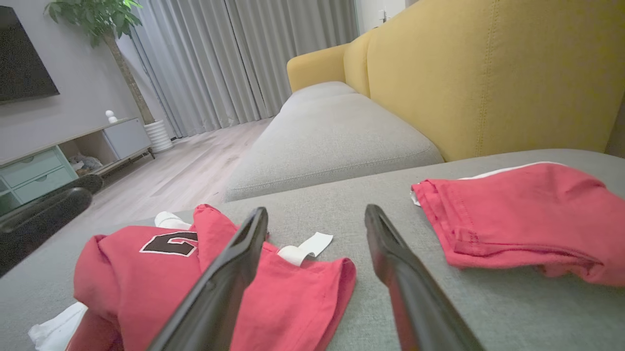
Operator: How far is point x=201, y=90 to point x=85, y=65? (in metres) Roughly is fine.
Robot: 1.3
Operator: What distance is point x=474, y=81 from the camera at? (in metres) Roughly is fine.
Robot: 0.4
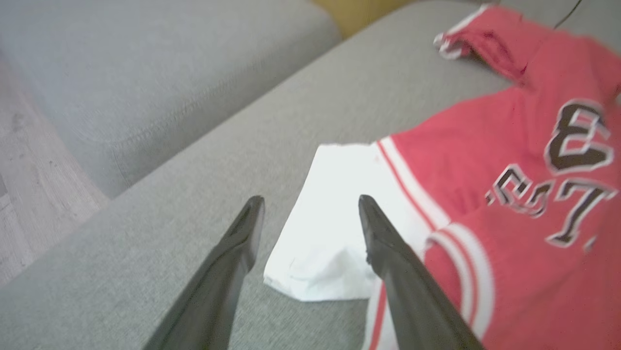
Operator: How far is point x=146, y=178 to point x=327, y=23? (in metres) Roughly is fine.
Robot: 0.5
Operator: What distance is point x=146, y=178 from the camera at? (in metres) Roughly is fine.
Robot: 0.2
